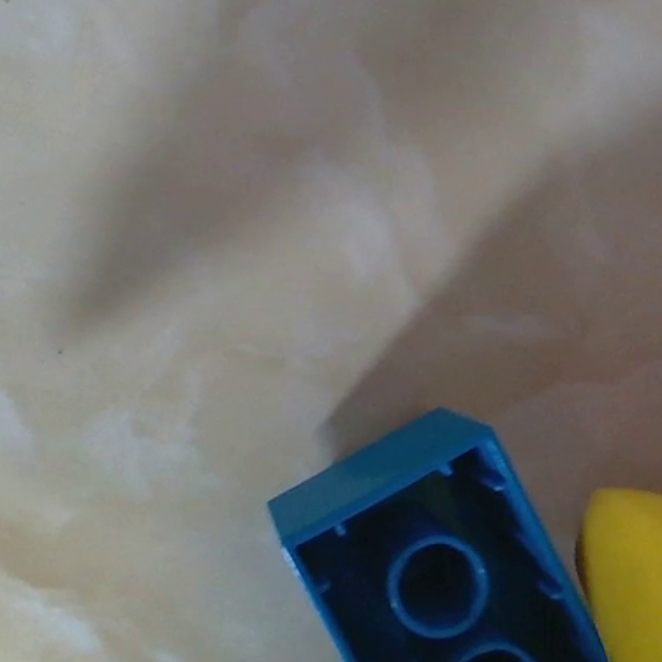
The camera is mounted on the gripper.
Move the jaws to point at the upturned blue brick at (449, 571): how far each way? Right by 0.030 m, down by 0.007 m
